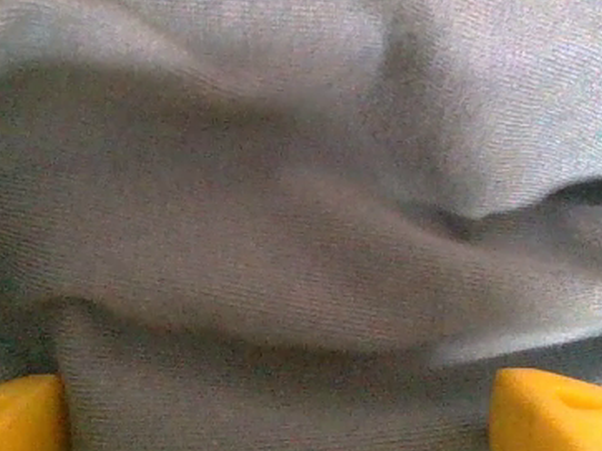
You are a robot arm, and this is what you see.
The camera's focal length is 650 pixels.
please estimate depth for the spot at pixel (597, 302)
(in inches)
It's about 4.1 inches away.
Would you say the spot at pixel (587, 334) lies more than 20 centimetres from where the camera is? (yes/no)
No.
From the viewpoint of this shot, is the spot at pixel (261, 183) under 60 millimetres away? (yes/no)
No.
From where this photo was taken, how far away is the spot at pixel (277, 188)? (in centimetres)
About 10.0 centimetres.
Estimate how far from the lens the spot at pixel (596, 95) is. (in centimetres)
10.2 centimetres or so.
